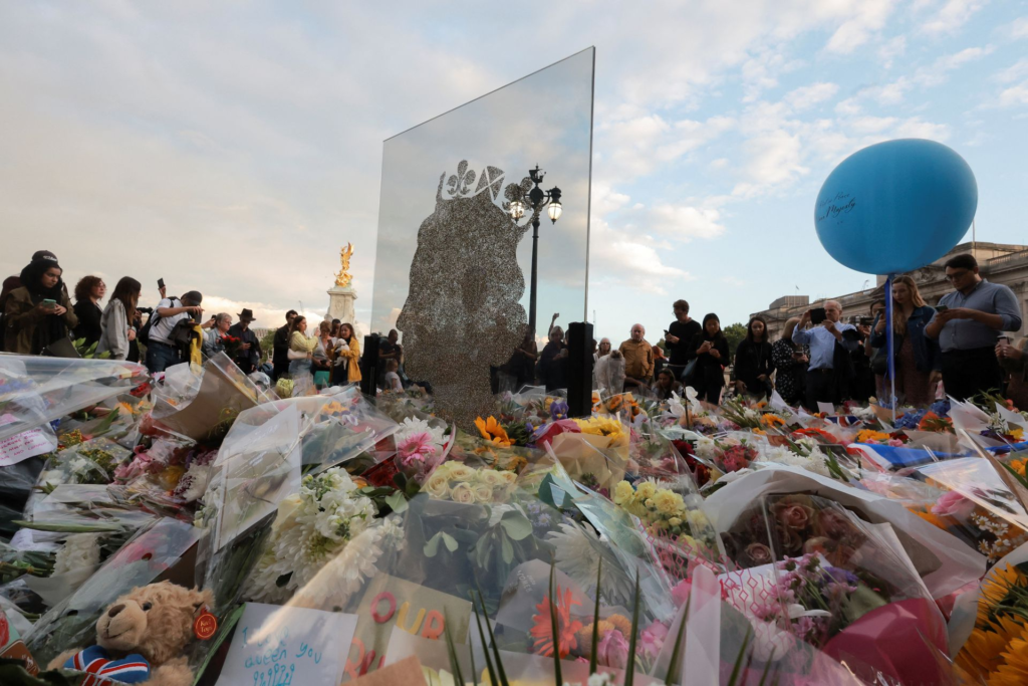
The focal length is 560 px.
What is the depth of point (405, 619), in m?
0.792
